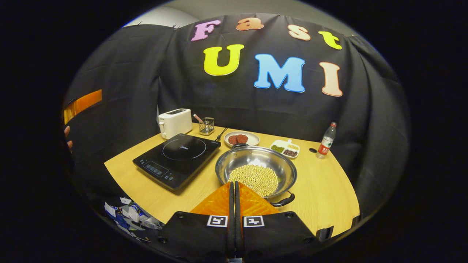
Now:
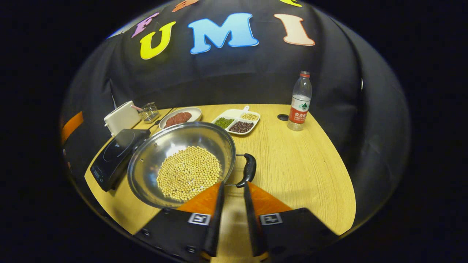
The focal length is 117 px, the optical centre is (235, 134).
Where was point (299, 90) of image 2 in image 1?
[328, 134]
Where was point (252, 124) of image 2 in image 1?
[296, 152]
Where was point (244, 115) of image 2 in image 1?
[289, 145]
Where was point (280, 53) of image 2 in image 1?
[317, 102]
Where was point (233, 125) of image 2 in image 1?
[284, 151]
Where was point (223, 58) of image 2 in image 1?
[277, 97]
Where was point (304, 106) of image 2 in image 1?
[329, 144]
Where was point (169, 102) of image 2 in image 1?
[222, 120]
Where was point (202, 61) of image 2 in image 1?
[260, 95]
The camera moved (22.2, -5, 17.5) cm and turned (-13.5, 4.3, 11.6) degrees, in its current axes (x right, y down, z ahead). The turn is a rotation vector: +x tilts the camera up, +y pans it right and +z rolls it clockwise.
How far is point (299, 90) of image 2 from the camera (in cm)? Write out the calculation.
Same point in image 1: (328, 134)
Lens distortion: too large to triangulate
Depth: about 30.1 cm
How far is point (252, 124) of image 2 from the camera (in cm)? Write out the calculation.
Same point in image 1: (296, 152)
Lens distortion: too large to triangulate
Depth: about 41.1 cm
